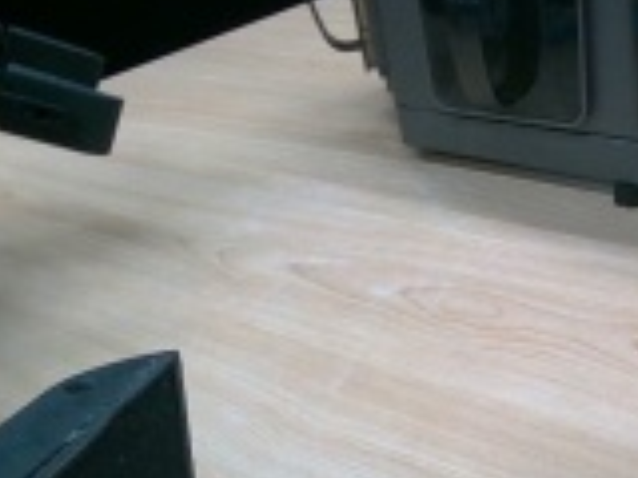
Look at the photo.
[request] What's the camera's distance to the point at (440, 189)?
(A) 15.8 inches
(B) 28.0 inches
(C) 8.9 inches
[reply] A
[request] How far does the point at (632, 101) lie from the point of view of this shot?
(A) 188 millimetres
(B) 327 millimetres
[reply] B
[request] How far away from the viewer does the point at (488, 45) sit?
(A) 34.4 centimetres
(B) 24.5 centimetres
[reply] A
